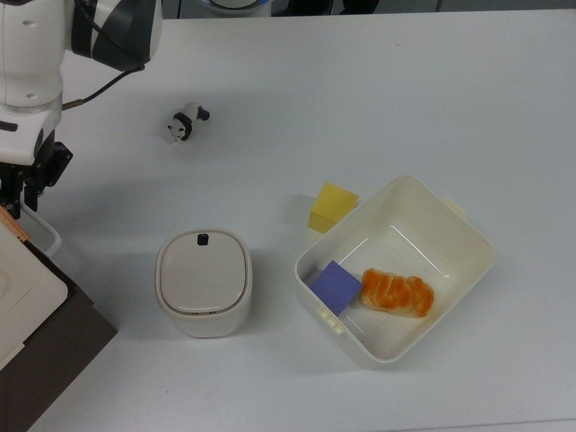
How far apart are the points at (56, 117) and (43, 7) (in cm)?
14.3
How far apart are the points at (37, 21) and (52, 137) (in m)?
0.17
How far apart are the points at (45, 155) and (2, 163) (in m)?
0.05
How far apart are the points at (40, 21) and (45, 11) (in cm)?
1.0
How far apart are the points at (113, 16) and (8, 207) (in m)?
0.31
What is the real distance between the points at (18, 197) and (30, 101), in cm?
19.2
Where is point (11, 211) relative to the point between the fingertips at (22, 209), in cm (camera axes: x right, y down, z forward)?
-0.3, 0.4, -2.5
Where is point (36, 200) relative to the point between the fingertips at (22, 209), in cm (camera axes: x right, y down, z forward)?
2.4, -1.2, -1.0
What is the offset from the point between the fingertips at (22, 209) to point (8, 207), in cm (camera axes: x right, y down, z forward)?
-0.4, -0.1, -3.3
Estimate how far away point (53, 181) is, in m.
0.74
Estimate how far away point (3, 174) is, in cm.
65.8
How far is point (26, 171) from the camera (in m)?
0.68
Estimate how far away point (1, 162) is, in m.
0.64
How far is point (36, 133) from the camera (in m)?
0.57
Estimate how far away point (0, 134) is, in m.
0.56
